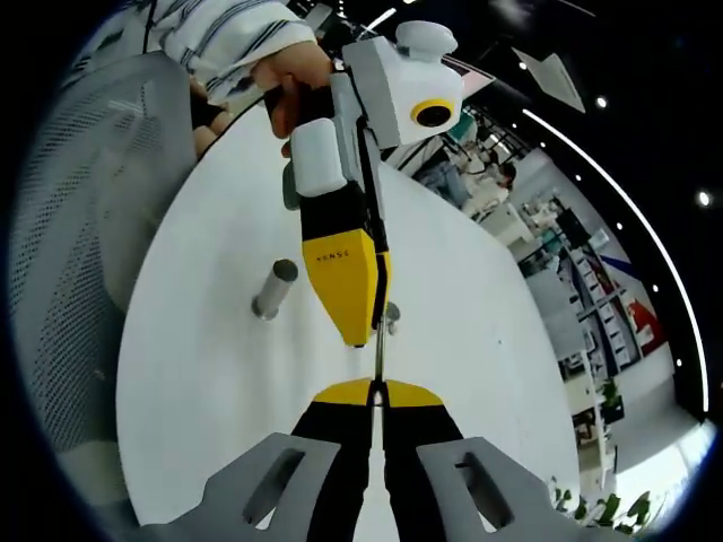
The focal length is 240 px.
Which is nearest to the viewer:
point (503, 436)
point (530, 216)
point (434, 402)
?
point (434, 402)

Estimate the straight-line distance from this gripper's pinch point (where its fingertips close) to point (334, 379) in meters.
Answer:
0.094

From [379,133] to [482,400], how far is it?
380 mm

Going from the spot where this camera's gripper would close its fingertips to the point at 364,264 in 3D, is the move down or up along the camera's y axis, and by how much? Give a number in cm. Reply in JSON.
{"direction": "up", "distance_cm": 6.6}

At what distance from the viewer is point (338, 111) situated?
8.8cm

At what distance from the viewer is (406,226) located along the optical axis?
0.454m

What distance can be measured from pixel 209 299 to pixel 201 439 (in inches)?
4.58

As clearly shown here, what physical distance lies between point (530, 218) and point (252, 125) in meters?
4.622

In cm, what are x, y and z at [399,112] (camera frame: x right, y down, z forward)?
(1.5, -9.7, 11.7)

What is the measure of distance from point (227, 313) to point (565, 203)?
232.17 inches

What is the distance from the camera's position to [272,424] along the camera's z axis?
14.8 centimetres

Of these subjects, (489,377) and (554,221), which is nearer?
(489,377)

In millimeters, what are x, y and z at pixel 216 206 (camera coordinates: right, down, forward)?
(-175, -78, 218)

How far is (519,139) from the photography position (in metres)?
4.208

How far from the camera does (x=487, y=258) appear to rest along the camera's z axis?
69.7 cm

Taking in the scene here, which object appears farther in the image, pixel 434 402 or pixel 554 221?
pixel 554 221

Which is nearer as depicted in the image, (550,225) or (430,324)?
(430,324)

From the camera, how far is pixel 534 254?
324.7 cm

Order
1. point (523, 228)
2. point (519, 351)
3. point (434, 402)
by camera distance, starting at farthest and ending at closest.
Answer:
point (523, 228) → point (519, 351) → point (434, 402)

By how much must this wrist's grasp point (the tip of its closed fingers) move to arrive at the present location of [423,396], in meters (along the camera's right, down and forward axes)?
(0.016, -0.013, -0.039)

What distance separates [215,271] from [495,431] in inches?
17.34

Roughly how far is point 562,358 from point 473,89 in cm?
105.7

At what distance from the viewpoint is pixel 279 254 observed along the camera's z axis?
0.241 meters

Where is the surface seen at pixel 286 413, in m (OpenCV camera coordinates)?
(-0.069, 0.110, 0.160)

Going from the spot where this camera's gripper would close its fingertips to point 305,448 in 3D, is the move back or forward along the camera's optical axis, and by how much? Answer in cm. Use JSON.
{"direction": "back", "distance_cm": 7.4}

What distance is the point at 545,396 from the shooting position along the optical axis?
1.596ft

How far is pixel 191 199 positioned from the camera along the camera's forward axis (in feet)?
0.652
